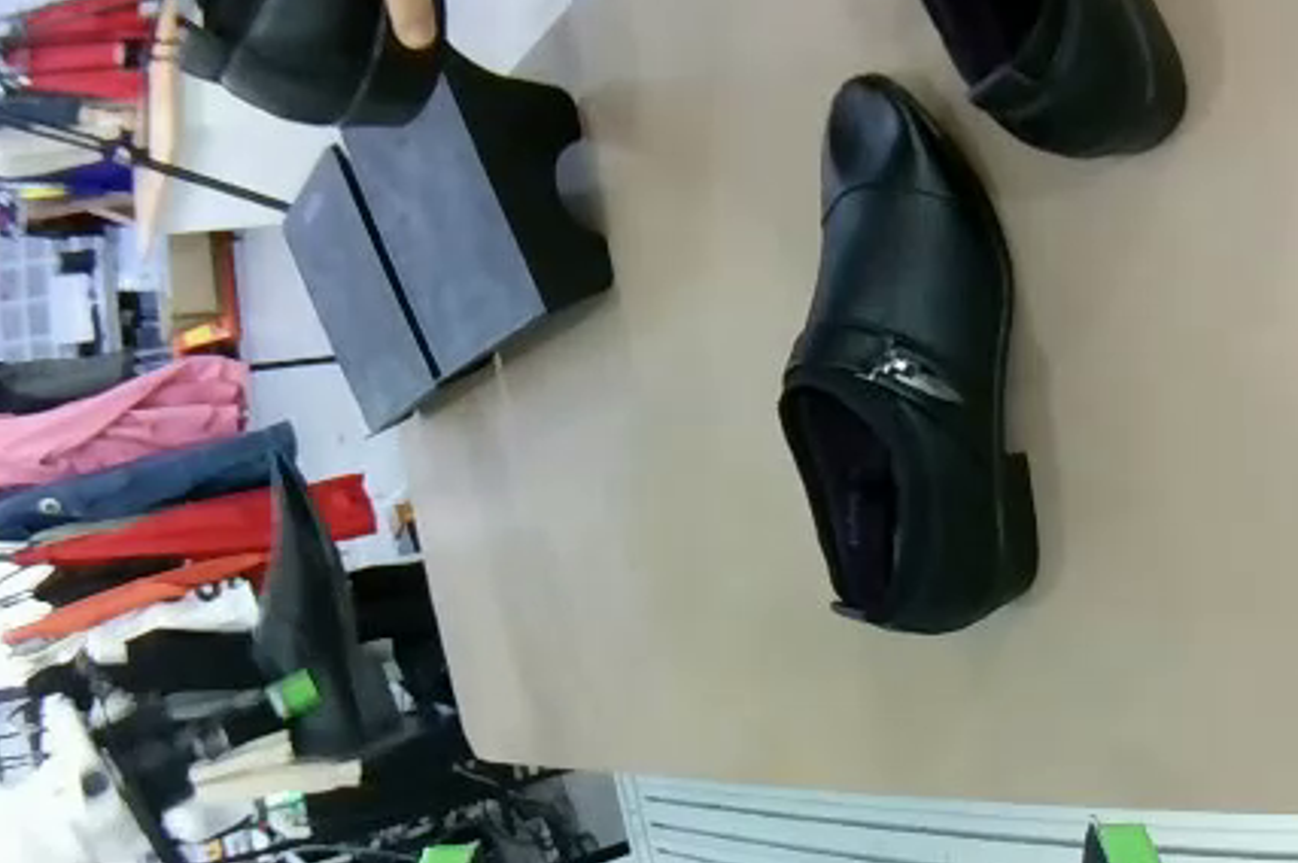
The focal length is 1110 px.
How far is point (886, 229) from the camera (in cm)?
49.9
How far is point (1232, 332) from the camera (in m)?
0.418
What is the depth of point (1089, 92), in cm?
37.4
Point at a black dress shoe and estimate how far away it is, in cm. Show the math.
Location: (895, 384)
Endpoints: (790, 365), (1008, 345)
Size in pixels = √((1008 − 790)² + (365 − 345)²) = 219 px
True size ≈ 10.2 cm
Distance from the camera = focal length × true size ÷ size in pixels = 1110 × 10.2 ÷ 219 = 51.7 cm
